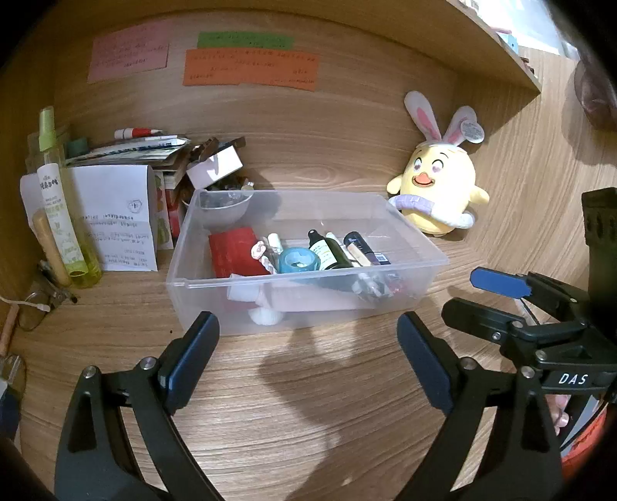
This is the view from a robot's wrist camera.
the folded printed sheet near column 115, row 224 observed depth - 0.203 metres
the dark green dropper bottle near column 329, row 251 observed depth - 0.251 metres
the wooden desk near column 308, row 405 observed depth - 0.158 metres
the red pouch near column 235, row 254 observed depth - 0.243 metres
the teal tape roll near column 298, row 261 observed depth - 0.245 metres
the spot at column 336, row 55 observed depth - 0.290 metres
